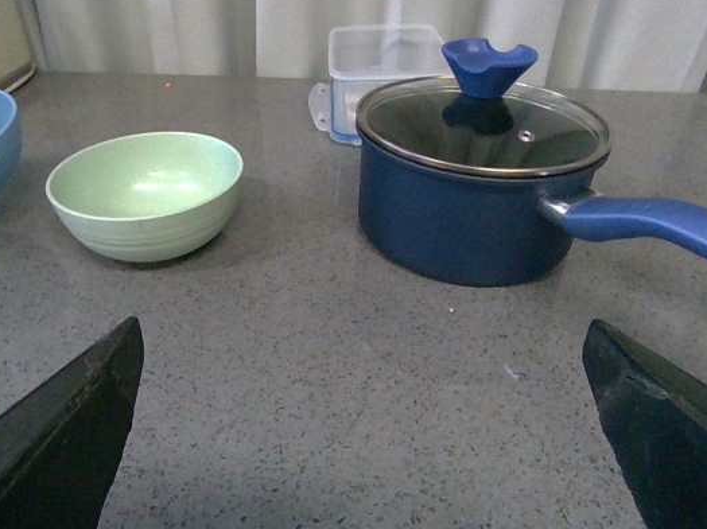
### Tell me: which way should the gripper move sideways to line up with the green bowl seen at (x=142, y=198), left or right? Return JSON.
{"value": "left"}

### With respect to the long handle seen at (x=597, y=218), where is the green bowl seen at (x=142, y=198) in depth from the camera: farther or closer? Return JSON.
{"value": "farther"}

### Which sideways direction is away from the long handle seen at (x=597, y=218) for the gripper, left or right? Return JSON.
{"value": "left"}

